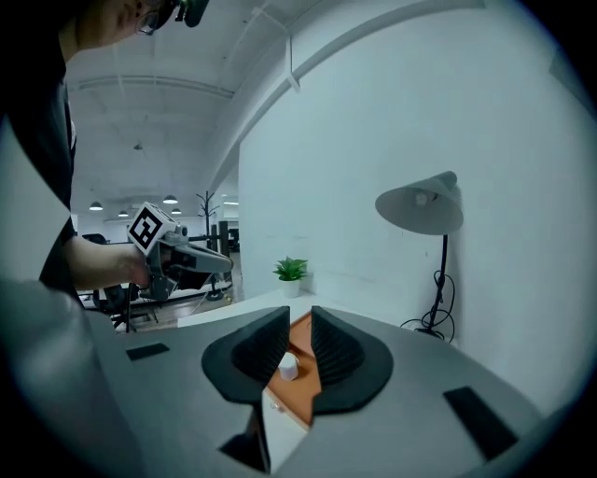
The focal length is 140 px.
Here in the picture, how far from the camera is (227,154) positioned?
1704mm

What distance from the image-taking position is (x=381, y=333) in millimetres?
63

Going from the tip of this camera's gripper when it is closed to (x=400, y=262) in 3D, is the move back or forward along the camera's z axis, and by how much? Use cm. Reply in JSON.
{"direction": "forward", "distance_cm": 29.6}

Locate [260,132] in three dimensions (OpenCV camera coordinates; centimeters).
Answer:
(-35.4, -94.5, 105.7)

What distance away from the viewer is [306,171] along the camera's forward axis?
69.1cm

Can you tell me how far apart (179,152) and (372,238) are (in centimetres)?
521.4

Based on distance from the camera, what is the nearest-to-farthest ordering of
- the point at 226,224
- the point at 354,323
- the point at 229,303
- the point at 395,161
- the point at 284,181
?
1. the point at 354,323
2. the point at 395,161
3. the point at 284,181
4. the point at 229,303
5. the point at 226,224

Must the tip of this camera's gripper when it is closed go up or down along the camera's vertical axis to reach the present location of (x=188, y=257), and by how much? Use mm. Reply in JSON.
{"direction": "up", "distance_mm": 21}

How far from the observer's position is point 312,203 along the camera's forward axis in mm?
674

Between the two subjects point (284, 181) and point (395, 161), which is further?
point (284, 181)

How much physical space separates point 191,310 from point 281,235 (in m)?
2.09

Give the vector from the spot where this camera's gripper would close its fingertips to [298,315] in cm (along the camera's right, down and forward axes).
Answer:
(0.1, 25.7, 41.7)

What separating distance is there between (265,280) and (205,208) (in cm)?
173.7

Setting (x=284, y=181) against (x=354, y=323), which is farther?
(x=284, y=181)

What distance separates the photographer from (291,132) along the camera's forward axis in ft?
2.48

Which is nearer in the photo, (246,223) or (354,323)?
(354,323)

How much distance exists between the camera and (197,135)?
2679 mm

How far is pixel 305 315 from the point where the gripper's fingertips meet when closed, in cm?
34.7

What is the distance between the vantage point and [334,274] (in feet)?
1.99

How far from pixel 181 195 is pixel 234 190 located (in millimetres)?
1958

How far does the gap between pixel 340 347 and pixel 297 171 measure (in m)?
0.80

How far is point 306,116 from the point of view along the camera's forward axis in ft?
2.14

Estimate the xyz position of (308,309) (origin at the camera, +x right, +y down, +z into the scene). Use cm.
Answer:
(3.4, 30.6, 56.2)

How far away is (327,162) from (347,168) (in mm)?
112

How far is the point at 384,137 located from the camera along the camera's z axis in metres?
0.39

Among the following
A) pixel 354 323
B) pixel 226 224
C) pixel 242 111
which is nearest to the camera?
pixel 354 323

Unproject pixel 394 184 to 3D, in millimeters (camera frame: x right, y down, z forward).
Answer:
(311, -178, 400)
